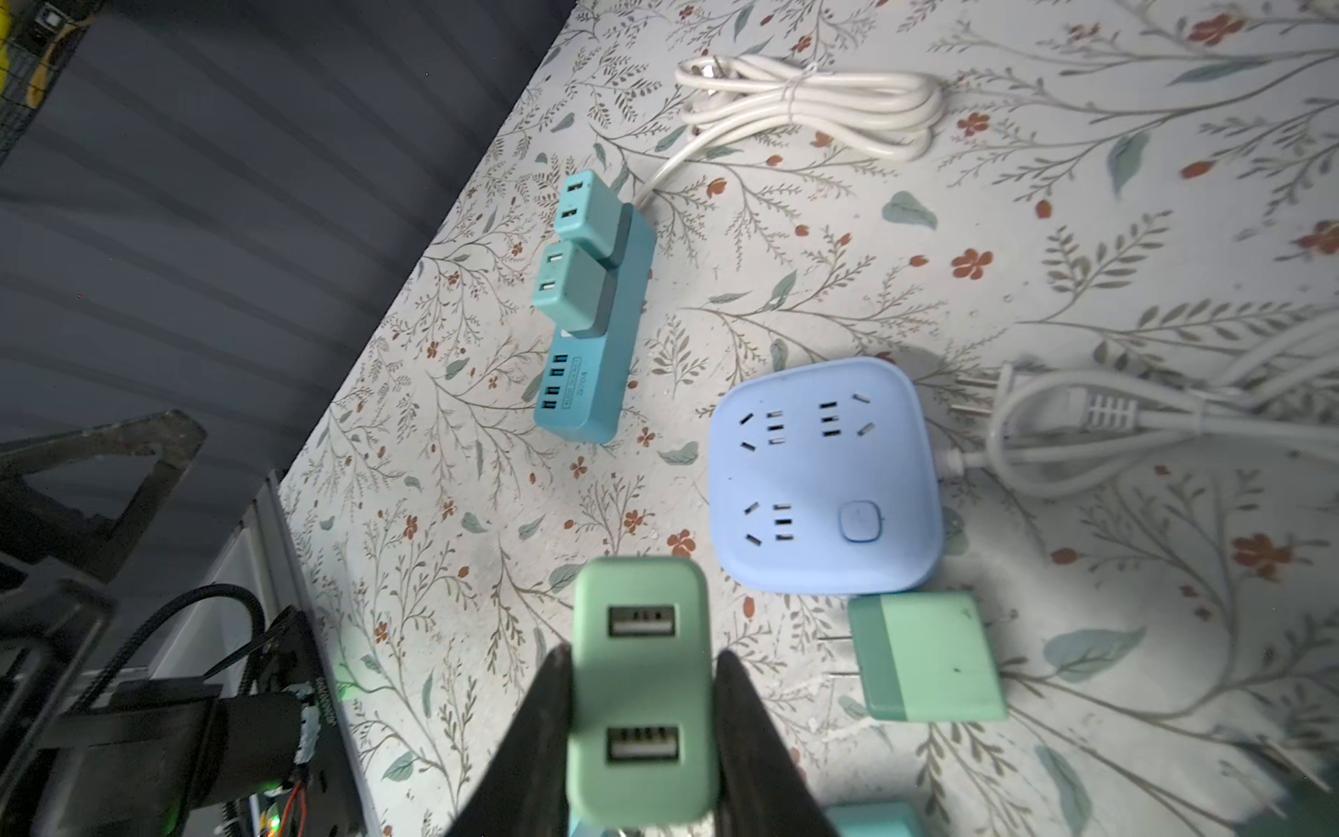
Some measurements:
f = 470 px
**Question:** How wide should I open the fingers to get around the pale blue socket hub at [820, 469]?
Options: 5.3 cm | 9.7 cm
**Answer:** 9.7 cm

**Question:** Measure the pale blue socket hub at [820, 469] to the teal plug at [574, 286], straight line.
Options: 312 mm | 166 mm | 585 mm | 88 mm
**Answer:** 166 mm

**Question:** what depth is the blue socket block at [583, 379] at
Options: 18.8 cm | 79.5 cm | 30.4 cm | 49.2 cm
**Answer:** 30.4 cm

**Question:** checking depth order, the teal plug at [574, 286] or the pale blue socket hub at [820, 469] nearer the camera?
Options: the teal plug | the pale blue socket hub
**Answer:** the pale blue socket hub

